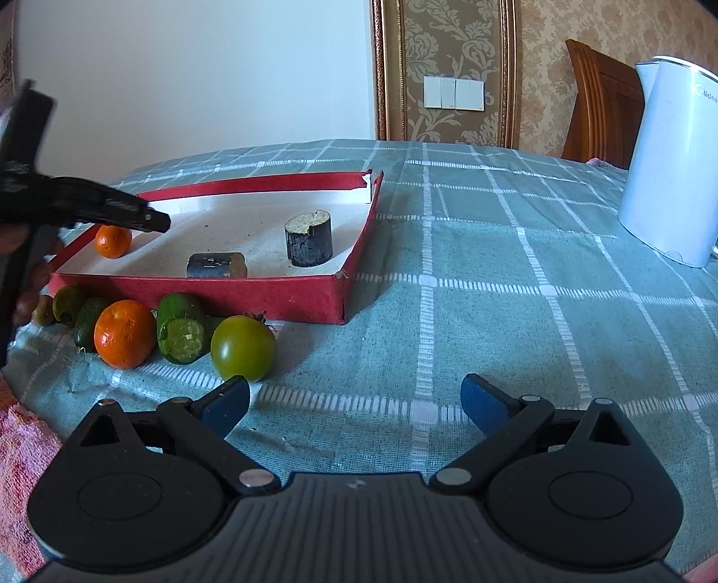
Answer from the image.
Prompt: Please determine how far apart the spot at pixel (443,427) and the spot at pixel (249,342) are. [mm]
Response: 98 millimeters

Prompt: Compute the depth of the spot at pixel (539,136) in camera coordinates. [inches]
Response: 34.2 inches

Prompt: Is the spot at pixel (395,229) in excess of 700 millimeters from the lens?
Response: no

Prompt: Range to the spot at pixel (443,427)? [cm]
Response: 14.1 centimeters

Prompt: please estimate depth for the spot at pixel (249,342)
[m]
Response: 0.154 meters

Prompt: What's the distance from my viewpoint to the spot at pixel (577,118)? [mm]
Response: 755 millimeters

